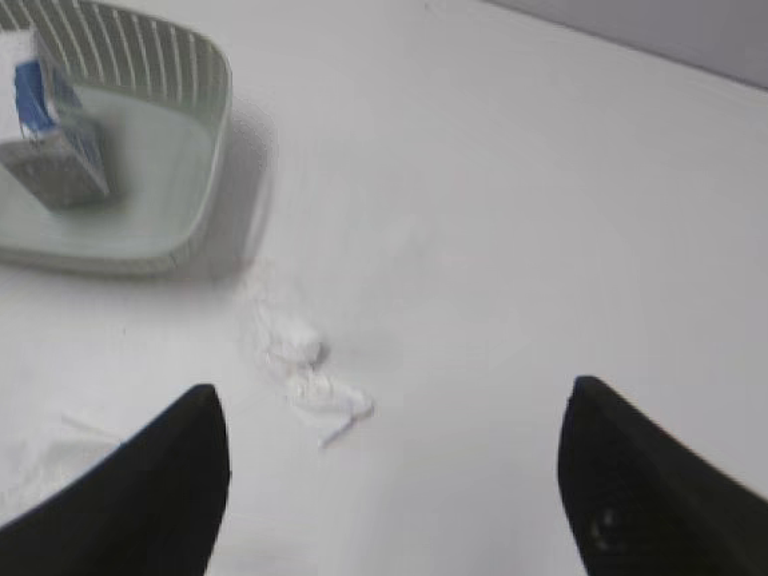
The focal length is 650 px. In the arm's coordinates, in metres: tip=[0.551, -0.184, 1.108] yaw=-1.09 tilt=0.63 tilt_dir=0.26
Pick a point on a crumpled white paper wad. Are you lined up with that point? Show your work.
Crumpled white paper wad: at (303, 368)
Where the gripper would land if it went straight down: (317, 422)
Offset right in the image ~ -0.010 m
Offset up in the image ~ 0.036 m
Image right, in the arm's axes = (cos(yaw), sin(yaw)) = (cos(-1.09), sin(-1.09)) = (0.462, -0.887)
Image up, in the arm's axes = (-sin(yaw), cos(yaw)) = (0.887, 0.462)
Move = offset right * image right + offset up * image up = -0.010 * (0.462, -0.887) + 0.036 * (0.887, 0.462) = (0.027, 0.026) m
Goal = tip + move = (0.551, -0.184) + (0.027, 0.026) = (0.578, -0.158) m
Length of the move = sqrt(0.027**2 + 0.026**2) = 0.037 m
Lined up (within 0.02 m)? 0.037 >= 0.02, so no
